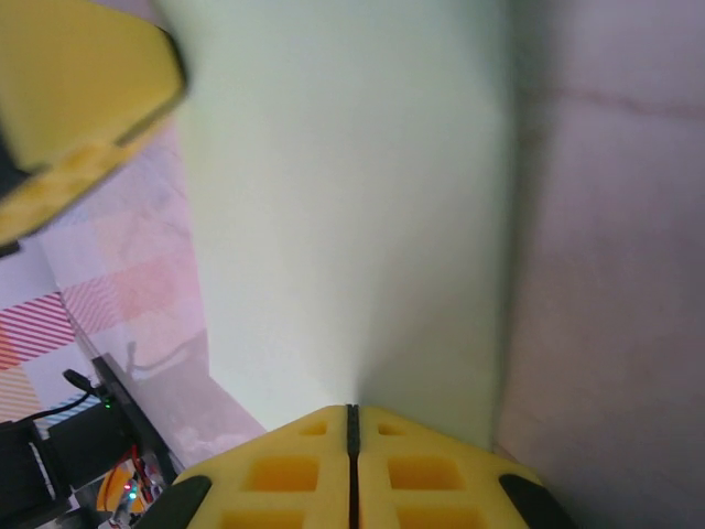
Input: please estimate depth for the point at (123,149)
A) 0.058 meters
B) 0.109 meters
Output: B)
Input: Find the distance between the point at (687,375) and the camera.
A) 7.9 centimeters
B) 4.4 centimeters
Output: B)
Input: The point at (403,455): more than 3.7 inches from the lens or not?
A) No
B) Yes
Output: A)
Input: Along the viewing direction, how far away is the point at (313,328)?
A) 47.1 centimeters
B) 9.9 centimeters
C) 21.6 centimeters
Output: B)
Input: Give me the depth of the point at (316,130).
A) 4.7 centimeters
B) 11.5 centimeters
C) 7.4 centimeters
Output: C)
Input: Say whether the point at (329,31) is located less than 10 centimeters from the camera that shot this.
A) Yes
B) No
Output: A)
